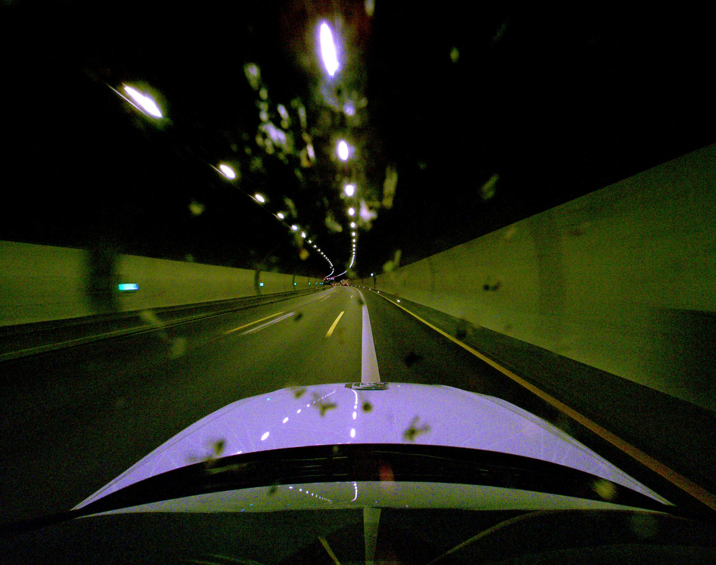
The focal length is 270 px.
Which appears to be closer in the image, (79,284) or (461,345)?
(461,345)

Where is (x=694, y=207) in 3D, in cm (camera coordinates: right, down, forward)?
(407, -90, 329)

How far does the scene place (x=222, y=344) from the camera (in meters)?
6.91

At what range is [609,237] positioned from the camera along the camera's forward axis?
14.7 feet

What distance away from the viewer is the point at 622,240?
4249 mm

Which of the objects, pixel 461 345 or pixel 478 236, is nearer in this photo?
pixel 461 345

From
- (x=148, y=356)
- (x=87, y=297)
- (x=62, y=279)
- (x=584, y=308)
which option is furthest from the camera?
(x=87, y=297)

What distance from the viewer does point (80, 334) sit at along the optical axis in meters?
6.84

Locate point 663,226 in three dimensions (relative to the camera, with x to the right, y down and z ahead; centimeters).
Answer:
(410, -73, 366)

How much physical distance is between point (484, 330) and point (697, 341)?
15.3 feet

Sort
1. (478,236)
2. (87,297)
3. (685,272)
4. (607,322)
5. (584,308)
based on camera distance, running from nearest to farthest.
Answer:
(685,272) → (607,322) → (584,308) → (478,236) → (87,297)

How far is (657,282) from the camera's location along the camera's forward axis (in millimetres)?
3797

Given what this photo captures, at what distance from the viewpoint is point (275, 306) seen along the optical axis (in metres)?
18.1

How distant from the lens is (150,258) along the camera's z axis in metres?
15.7

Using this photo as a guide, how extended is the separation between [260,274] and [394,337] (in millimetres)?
29858

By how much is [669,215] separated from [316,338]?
704cm

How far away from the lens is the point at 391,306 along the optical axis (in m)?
17.2

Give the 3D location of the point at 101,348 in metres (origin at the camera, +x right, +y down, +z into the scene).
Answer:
(-6.47, 1.66, 6.63)

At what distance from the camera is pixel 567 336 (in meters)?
5.34

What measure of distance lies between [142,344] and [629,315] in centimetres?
1049

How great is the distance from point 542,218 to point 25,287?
17.2m

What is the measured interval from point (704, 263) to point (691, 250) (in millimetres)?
212

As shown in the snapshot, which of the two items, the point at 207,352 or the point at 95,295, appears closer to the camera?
the point at 207,352
